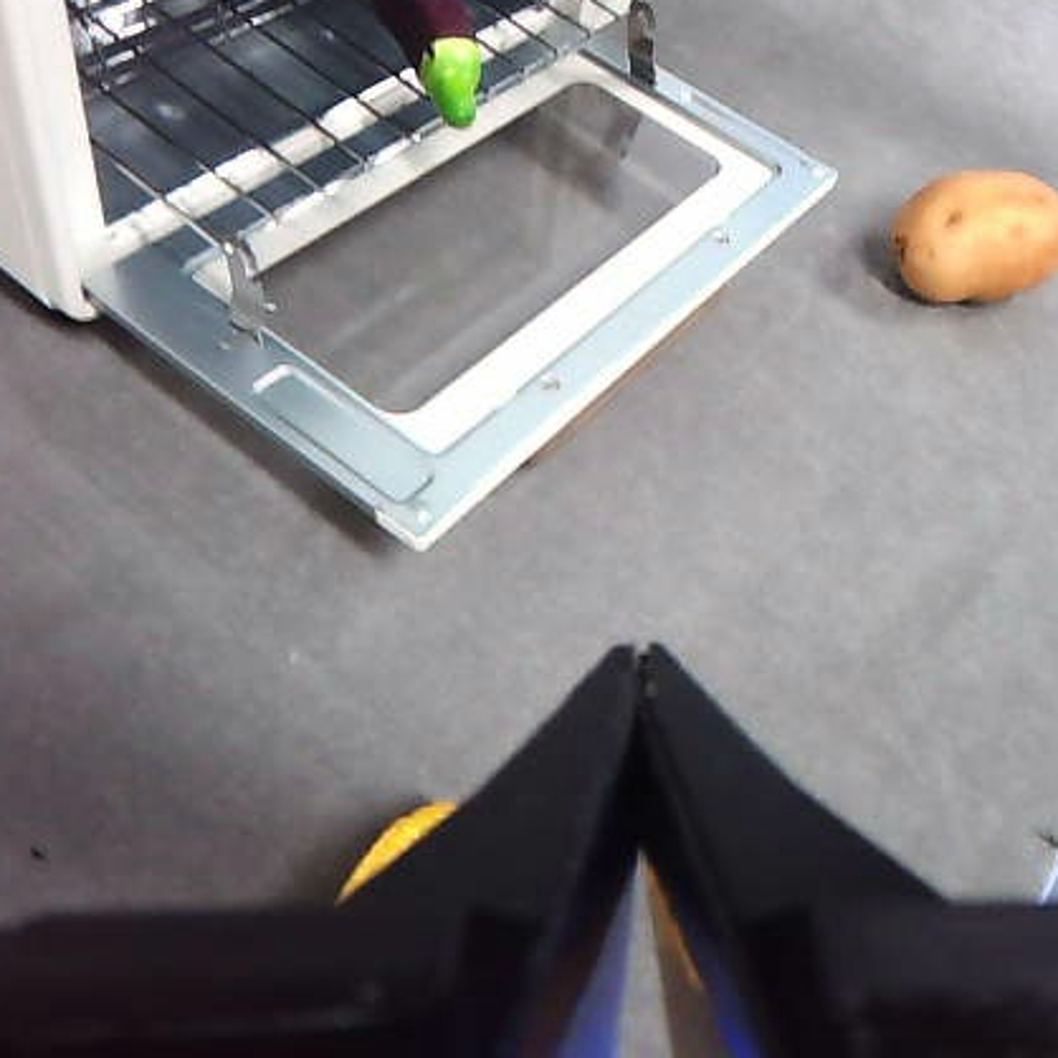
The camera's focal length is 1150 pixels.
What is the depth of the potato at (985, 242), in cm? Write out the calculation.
True span: about 6.2 cm
Edges: (982, 170), (989, 298)
Apparent span = sqrt((989 - 982)^2 + (298 - 170)^2) = 128 px
Distance from the camera = focal length * true span / apparent span = 1150 * 6.2 / 128 = 55.7 cm
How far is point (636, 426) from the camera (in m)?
0.483
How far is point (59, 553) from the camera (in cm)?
39.2
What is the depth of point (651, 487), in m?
0.465
